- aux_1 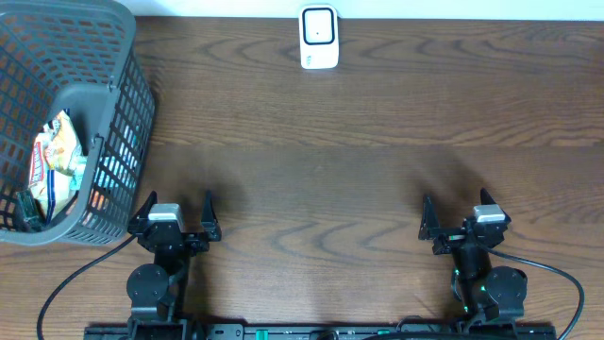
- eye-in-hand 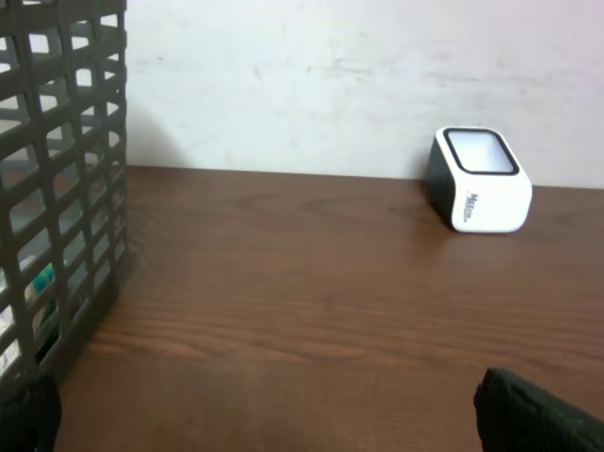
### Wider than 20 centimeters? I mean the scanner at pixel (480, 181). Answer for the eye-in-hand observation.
no

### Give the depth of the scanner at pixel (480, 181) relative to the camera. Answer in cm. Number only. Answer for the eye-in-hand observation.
46

